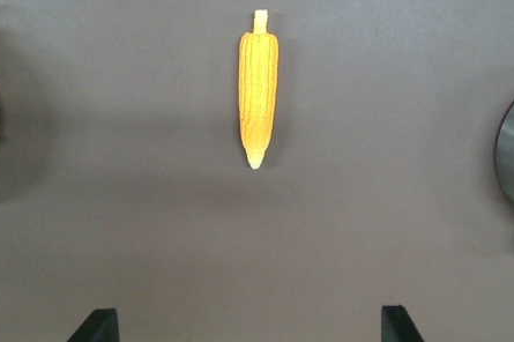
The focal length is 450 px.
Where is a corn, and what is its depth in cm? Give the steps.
Location: (259, 44)
Endpoints: (255, 169), (260, 11)
Span in pixels = √((260 − 255)² + (169 − 11)²) = 158 px
True span ≈ 21.3 cm
Depth = focal length × true span ÷ span in pixels = 450 × 21.3 ÷ 158 = 60.7 cm
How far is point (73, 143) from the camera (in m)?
0.653
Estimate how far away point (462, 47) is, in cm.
59.3
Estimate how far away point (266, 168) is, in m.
0.644
